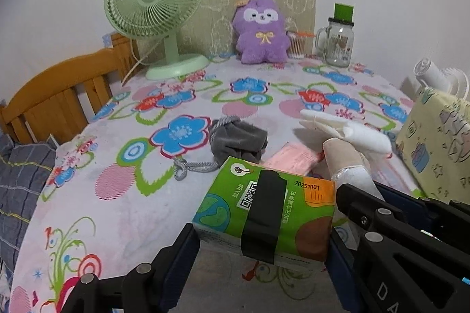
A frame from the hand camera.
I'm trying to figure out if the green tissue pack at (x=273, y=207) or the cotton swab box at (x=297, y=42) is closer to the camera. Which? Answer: The green tissue pack.
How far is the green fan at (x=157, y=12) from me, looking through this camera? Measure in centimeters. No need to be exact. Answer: 29 centimeters.
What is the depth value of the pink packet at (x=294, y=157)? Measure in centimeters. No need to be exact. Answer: 21 centimeters.
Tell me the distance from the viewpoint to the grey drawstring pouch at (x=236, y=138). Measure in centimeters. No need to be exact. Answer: 20 centimeters.
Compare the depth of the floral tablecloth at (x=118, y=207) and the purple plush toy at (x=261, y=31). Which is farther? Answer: The purple plush toy.
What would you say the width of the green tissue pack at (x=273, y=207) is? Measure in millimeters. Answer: 70 millimeters.
